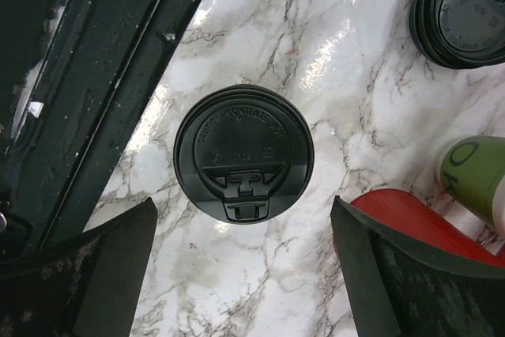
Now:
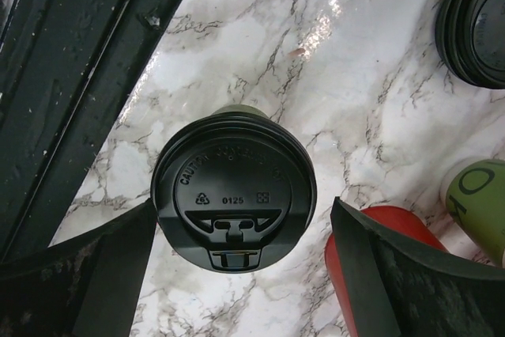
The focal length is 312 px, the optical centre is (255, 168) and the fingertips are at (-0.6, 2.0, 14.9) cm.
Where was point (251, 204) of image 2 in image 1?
[258, 159]
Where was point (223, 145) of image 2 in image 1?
[232, 107]
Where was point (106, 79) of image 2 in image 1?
[130, 88]
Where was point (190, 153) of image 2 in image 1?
[205, 116]
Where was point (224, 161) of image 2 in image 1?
[234, 121]
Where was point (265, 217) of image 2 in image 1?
[271, 173]
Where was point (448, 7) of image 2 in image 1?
[415, 4]
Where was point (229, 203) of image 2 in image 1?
[240, 159]
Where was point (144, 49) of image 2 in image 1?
[162, 60]
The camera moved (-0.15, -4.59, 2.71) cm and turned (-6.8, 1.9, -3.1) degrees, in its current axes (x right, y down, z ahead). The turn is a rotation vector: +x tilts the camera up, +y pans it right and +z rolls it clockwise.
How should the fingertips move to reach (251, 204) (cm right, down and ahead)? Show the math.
Same point in image 1: (258, 159)
Lens distortion: small
Corrected for the turn = (258, 159) rotated by (6.8, -1.9, 3.1) degrees = (249, 122)
Disparity in y = 122 - 204 = -82 px
Pixels from centre = 122 - 168 = -46 px
Depth = (focal length · move down - pixels from centre · move ahead) / disparity = (312 · (-4.59) - (-46) · 2.71) / (-82) = (-1432.08 - (-124.66)) / (-82) = -1307.42 / (-82) = 15.9 cm
Right of the camera = (x - centre x) · depth / focal length = (251 - 255) · 15.9 / 312 = -0.2 cm
Down from the camera = (y - centre y) · depth / focal length = (204 - 168) · 15.9 / 312 = 1.8 cm
Offset = (right, down, depth) - fingertips = (-0.2, 1.8, 15.9) - (-0.6, 2.0, 14.9) = (0.4, -0.2, 1.0) cm
Between the fingers? maybe
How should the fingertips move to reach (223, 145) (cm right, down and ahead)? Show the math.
Same point in image 1: (232, 107)
Lens distortion: small
Corrected for the turn = (232, 107) rotated by (6.8, -1.9, 3.1) degrees = (225, 66)
Disparity in y = 66 - 145 = -79 px
Pixels from centre = 66 - 168 = -102 px
Depth = (focal length · move down - pixels from centre · move ahead) / disparity = (312 · (-4.59) - (-102) · 2.71) / (-79) = (-1432.08 - (-276.42)) / (-79) = -1155.66 / (-79) = 14.6 cm
Right of the camera = (x - centre x) · depth / focal length = (223 - 255) · 14.6 / 312 = -1.5 cm
Down from the camera = (y - centre y) · depth / focal length = (145 - 168) · 14.6 / 312 = -1.1 cm
Offset = (right, down, depth) - fingertips = (-1.5, -1.1, 14.6) - (-0.6, 2.0, 14.9) = (-0.9, -3.1, -0.3) cm
Between the fingers? no
